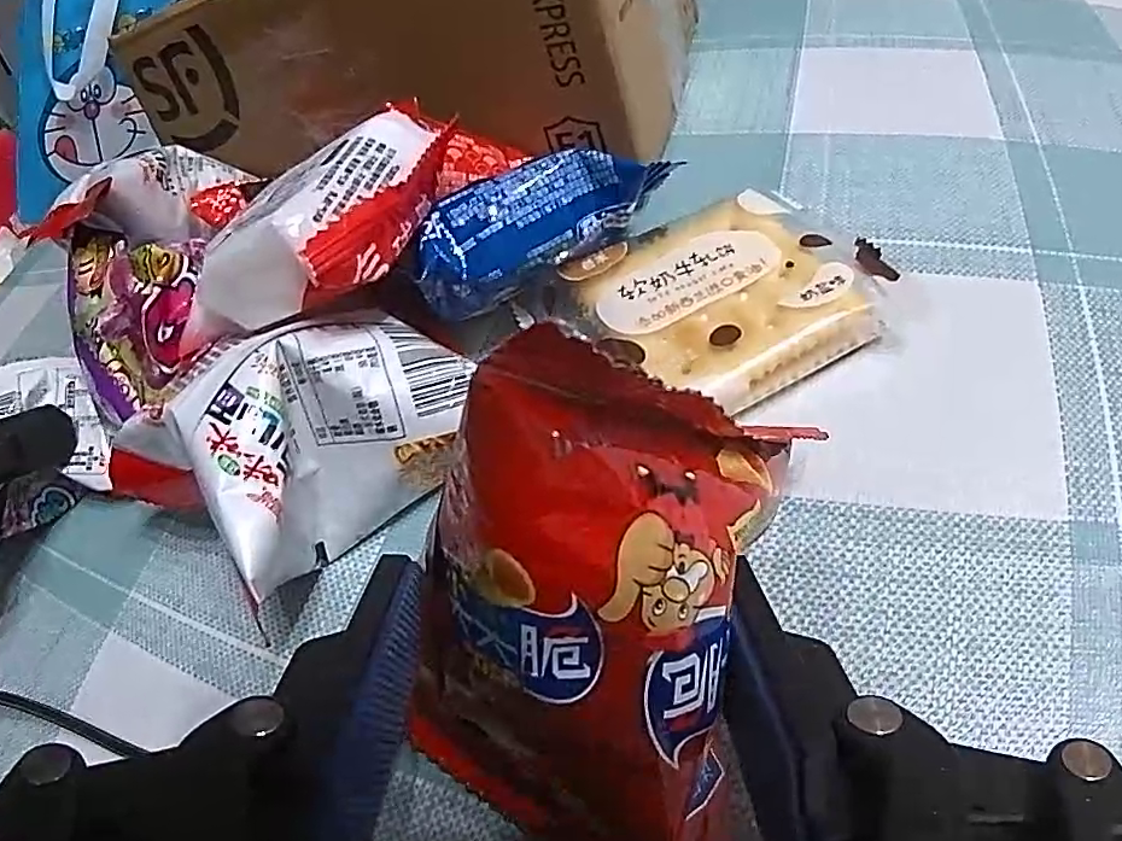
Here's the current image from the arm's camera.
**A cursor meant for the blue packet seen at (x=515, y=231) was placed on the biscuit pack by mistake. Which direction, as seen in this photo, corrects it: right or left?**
Left.

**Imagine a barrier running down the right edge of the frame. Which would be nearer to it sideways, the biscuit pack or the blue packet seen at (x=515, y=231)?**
The biscuit pack.

